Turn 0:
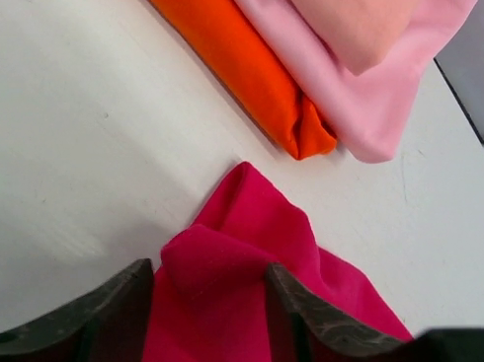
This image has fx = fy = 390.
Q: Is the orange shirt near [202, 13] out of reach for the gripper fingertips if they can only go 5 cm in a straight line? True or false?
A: true
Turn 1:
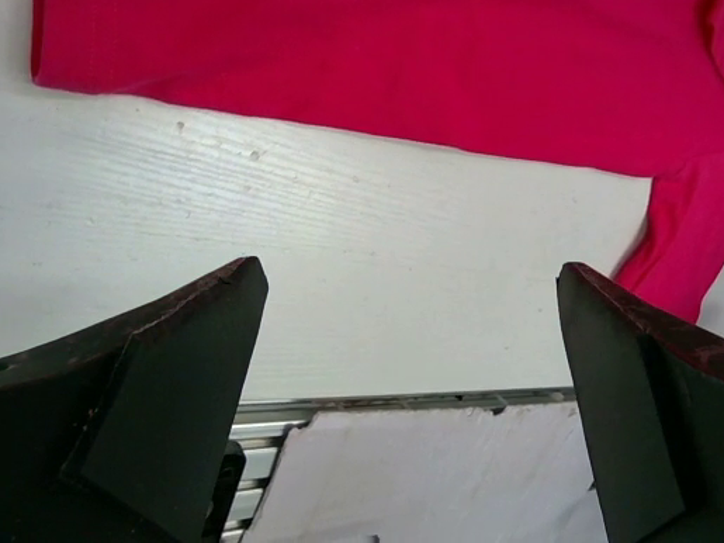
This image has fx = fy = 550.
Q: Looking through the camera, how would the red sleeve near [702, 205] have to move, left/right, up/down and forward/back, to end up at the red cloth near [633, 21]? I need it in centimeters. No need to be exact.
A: 11 cm left, then 12 cm up, then 13 cm back
